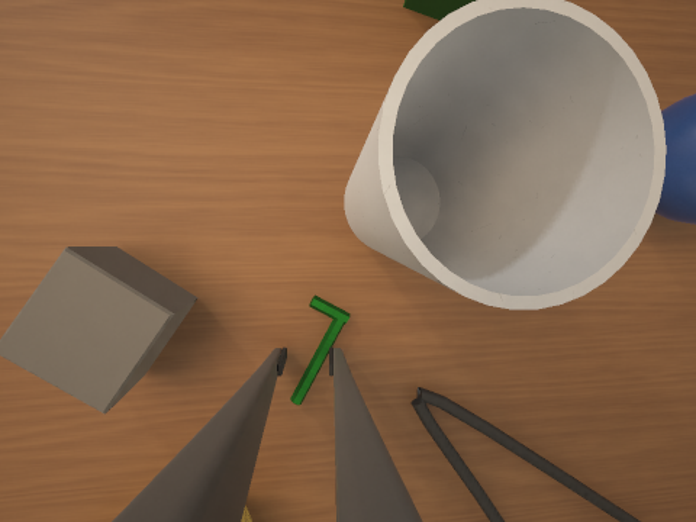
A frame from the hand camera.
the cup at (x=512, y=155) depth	126 millimeters.
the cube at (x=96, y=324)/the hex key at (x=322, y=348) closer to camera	The cube.
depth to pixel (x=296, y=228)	164 millimeters.
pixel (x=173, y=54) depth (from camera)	151 millimeters.
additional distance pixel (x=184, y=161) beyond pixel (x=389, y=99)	78 millimeters.
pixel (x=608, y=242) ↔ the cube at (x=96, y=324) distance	145 millimeters.
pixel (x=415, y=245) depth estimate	78 millimeters.
